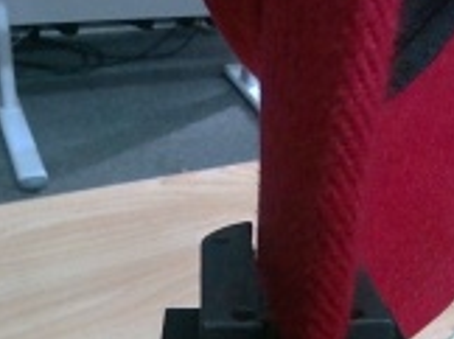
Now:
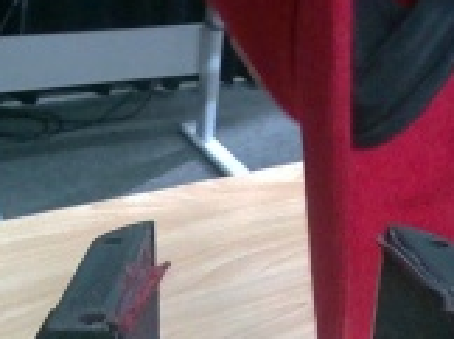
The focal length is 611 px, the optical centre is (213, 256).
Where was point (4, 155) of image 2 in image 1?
[42, 89]
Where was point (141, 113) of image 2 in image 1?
[183, 51]
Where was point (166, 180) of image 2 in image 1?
[208, 125]
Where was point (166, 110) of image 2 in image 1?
[209, 49]
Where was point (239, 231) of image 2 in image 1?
hidden
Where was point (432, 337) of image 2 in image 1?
on the gripper
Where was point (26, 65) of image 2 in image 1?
out of view
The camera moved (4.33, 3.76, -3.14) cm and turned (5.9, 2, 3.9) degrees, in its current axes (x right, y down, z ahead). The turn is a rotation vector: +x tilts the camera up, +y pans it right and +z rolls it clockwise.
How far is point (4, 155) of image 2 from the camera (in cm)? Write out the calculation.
Match in image 1: (42, 89)
Lens distortion: small
Corrected for the turn = (42, 89) rotated by (-5.9, -2, -3.9) degrees = (14, 166)
Disparity in y = 166 − 155 = 11 px
Pixels from centre = 166 − 256 = -90 px
Depth = (focal length × move down − pixels from centre × move ahead) / disparity = (611 × 3.76 − (-90) × (-3.14)) / 11 = (2297.36 − 282.6) / 11 = 2014.76 / 11 = 183.2 cm
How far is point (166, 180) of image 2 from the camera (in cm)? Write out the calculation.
Match in image 1: (208, 125)
Lens distortion: small
Corrected for the turn = (208, 125) rotated by (-5.9, -2, -3.9) degrees = (180, 191)
Disparity in x = 180 − 166 = 14 px
Pixels from centre = 180 − 213 = -33 px
Depth = (focal length × move right − pixels from centre × move ahead) / disparity = (611 × 4.33 − (-33) × (-3.14)) / 14 = (2645.63 − 103.62) / 14 = 2542.01 / 14 = 181.6 cm
